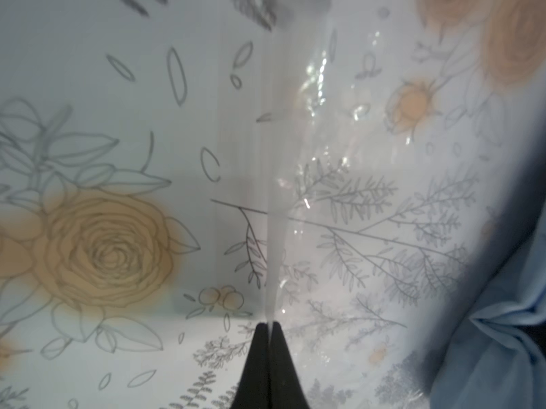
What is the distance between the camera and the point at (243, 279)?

about 3.7 inches

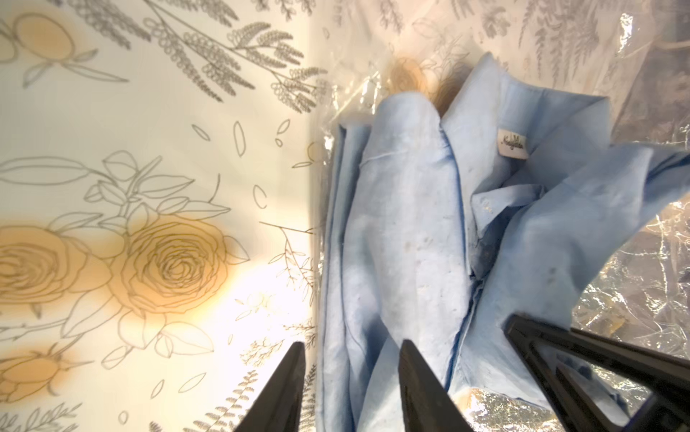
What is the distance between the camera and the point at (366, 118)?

about 5.2 inches

